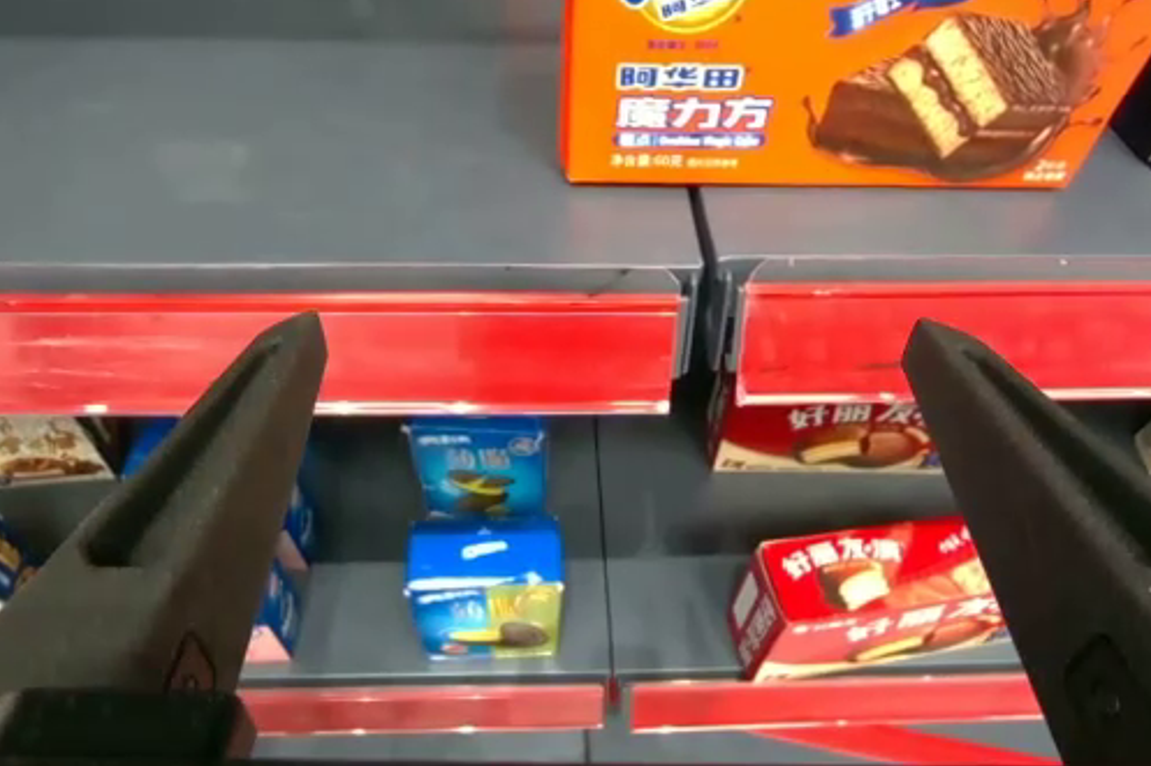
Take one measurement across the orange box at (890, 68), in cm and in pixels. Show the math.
Physical size ≈ 17.9 cm
Edges: (563, 68), (1140, 68)
Size in pixels = 1140 - 563 = 577 px
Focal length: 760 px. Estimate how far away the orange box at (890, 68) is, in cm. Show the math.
Distance from the camera = focal length × physical size / size in pixels = 760 × 17.9 / 577 = 23.6 cm
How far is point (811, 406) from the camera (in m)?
0.61
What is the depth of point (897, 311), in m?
0.24
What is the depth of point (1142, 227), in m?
0.26
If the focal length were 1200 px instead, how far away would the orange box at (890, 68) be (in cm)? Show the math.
Distance from the camera = focal length × physical size / size in pixels = 1200 × 17.9 / 577 = 37.2 cm
